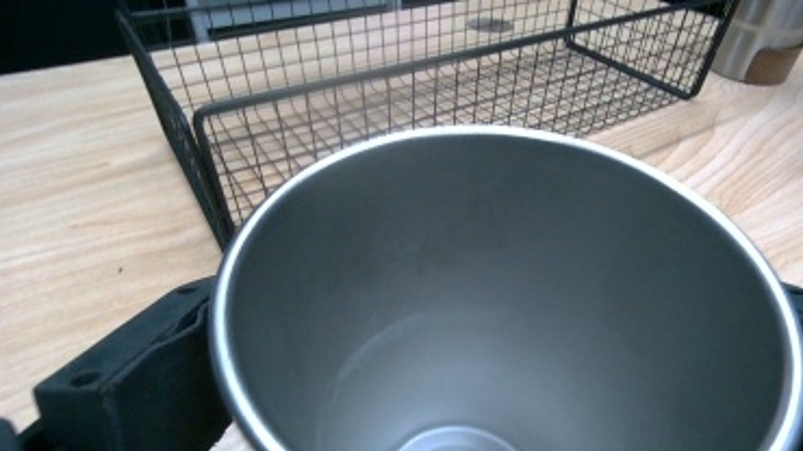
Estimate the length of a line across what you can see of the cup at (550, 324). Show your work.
True span ≈ 7.6 cm
Edges: (211, 324), (799, 324)
Span in the image = 799 - 211 = 588 px
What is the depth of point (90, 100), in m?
0.35
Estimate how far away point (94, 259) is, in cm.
22.9
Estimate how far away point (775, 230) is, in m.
0.26
